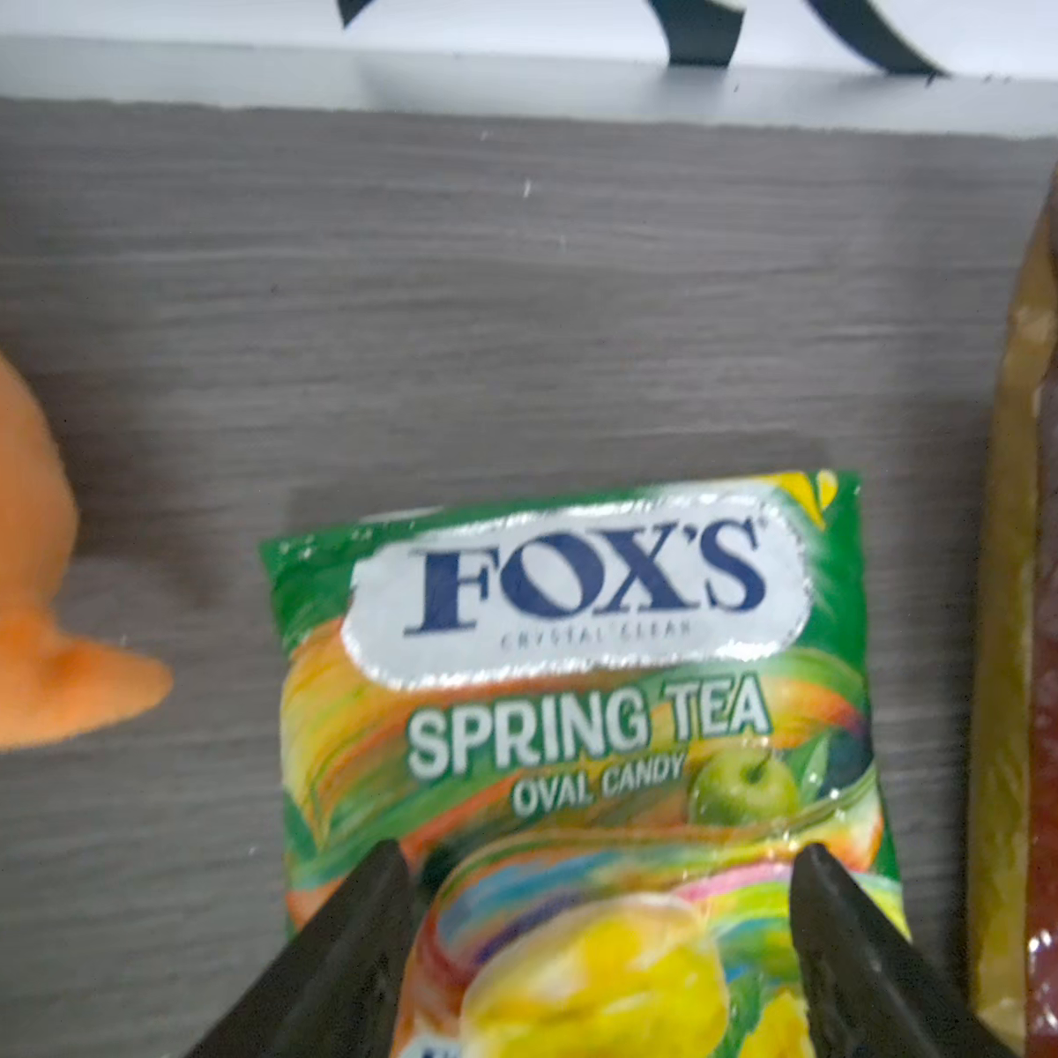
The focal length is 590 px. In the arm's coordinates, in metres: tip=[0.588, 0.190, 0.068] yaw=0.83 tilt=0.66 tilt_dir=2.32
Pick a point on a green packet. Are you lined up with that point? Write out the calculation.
Green packet: at (579, 692)
Spot straight below the gripper: (611, 852)
Gap right in the image ≈ -0.006 m
Gap up in the image ≈ 0.026 m
Image right, in the arm's axes = (cos(yaw), sin(yaw)) = (cos(0.83), sin(0.83)) = (0.675, 0.738)
Image up, in the arm's axes = (-sin(yaw), cos(yaw)) = (-0.738, 0.675)
Move = gap right × image right + gap up × image up = -0.006 × (0.675, 0.738) + 0.026 × (-0.738, 0.675) = (-0.023, 0.013) m
Goal = tip + move = (0.588, 0.190) + (-0.023, 0.013) = (0.565, 0.203) m
Distance to move = √((-0.023)² + 0.013²) = 0.026 m
Lined up (within 0.02 m)? 0.026 ≥ 0.02, so no
